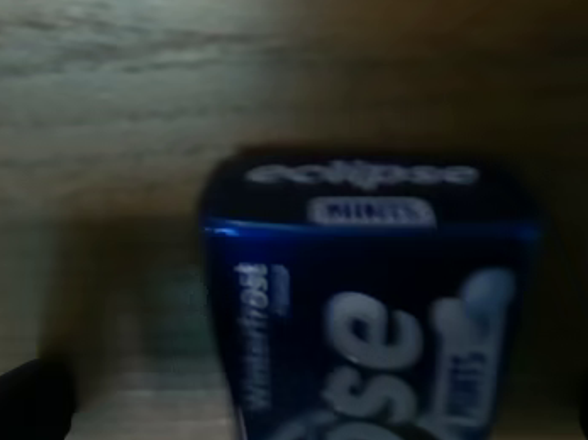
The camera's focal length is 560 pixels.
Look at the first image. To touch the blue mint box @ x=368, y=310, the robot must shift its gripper 0.2 inches to the right, 1.2 inches up and 0.8 inches back.
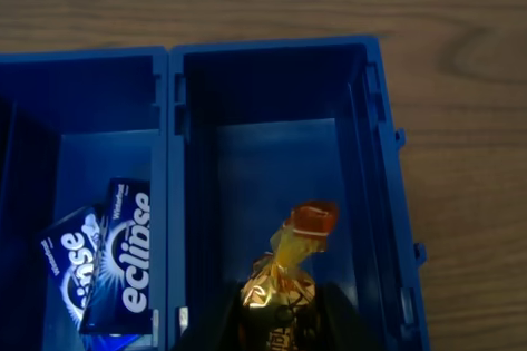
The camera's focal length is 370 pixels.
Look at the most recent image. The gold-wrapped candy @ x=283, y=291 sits 0.7 inches from the gripper's fingertips.
